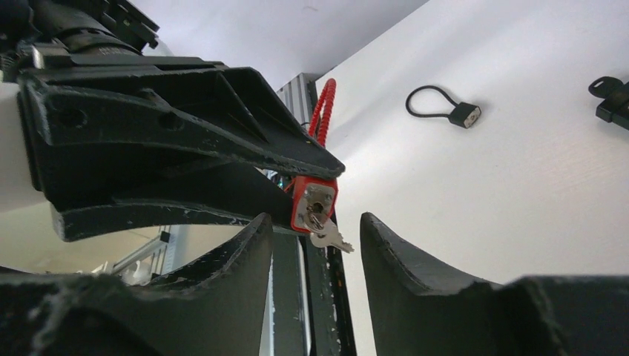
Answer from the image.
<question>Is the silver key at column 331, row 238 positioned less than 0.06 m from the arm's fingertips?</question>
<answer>Yes</answer>
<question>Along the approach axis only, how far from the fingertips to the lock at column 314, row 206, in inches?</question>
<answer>0.4 in</answer>
